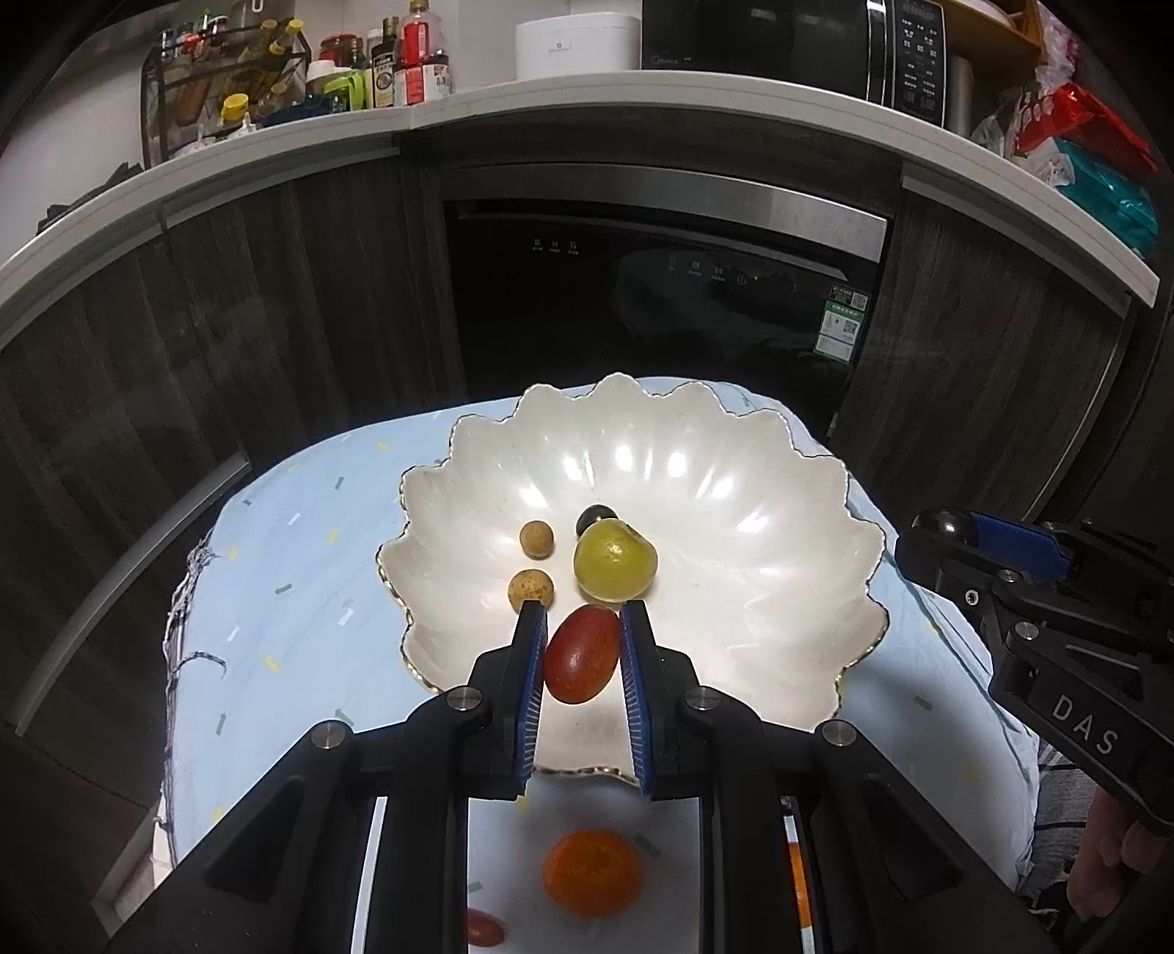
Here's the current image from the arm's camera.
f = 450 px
the green fruit at (613, 558) how wide
A: 0.047m B: 0.095m
=> A: 0.047m
Could you tell me how far apart the red tomato at (580, 660) and the white scalloped bowl at (760, 588) really are?
A: 0.093m B: 0.437m C: 0.201m
=> C: 0.201m
If I'm looking through this camera, how far away is the white scalloped bowl at (760, 588)?
A: 0.140m B: 0.270m
=> B: 0.270m
What's the depth of the red tomato at (580, 660) in this frame?
A: 0.457m B: 0.107m C: 0.221m
=> B: 0.107m
